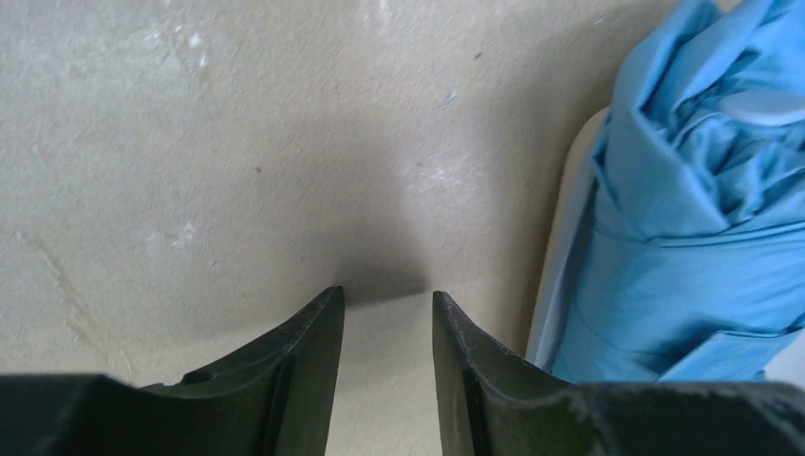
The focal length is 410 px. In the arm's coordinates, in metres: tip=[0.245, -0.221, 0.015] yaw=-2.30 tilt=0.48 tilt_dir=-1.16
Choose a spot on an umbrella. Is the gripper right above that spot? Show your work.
Umbrella: pixel (685, 313)
Spot straight below the gripper: (384, 287)
Gap right in the image ~ 0.071 m
Gap up in the image ~ 0.019 m, after correcting for the viewing angle (in raw pixels, the point is below the landing spot)
Image right, in the arm's axes = (cos(yaw), sin(yaw)) = (cos(-2.30), sin(-2.30)) = (-0.666, -0.746)
Image up, in the arm's axes = (-sin(yaw), cos(yaw)) = (0.746, -0.666)
Move = gap right * image right + gap up * image up = 0.071 * (-0.666, -0.746) + 0.019 * (0.746, -0.666) = (-0.033, -0.066) m
Target = tip + move = (0.245, -0.221) + (-0.033, -0.066) = (0.212, -0.287) m
Length of the move = sqrt((-0.033)**2 + (-0.066)**2) = 0.074 m
Lined up (within 0.02 m)? 0.074 >= 0.02, so no
